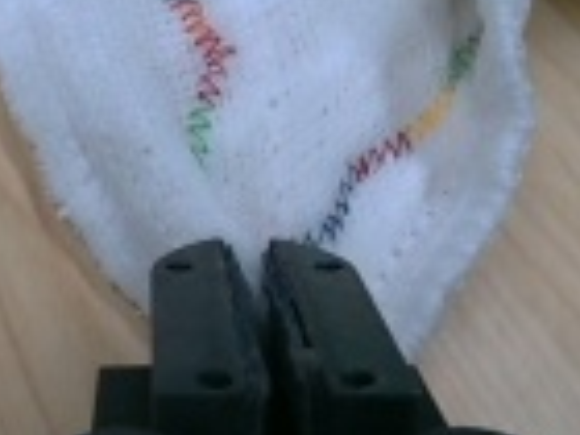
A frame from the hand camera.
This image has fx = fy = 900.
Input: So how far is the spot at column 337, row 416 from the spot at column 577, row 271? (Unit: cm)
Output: 6.9
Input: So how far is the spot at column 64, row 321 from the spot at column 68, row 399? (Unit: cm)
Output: 1.0
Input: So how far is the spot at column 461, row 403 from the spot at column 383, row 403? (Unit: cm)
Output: 4.7
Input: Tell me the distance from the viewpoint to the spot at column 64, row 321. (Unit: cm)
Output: 11.2
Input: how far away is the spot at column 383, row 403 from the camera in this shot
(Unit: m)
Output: 0.073
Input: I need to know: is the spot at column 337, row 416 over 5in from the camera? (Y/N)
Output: N
